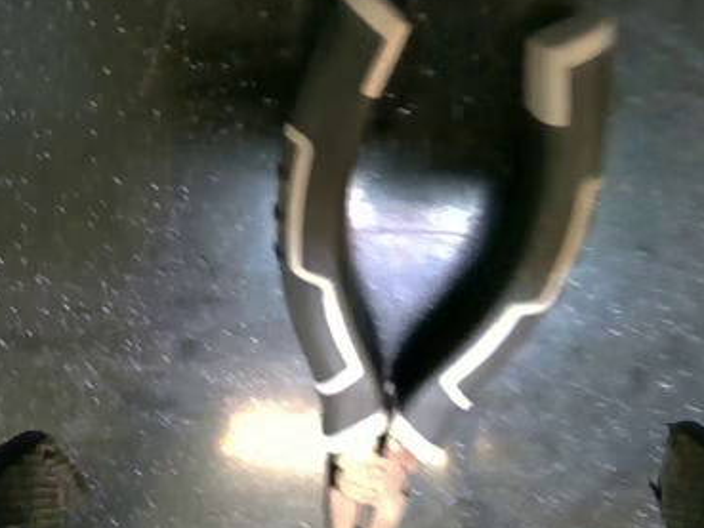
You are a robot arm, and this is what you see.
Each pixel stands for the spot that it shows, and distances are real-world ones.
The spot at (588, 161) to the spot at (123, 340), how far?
0.107 metres
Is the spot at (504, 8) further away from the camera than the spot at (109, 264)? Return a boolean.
false
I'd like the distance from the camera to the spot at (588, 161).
0.115 metres
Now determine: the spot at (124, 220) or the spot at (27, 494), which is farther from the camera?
the spot at (124, 220)
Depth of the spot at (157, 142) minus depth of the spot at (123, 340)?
-0.022 metres
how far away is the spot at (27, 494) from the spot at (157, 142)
0.065 metres
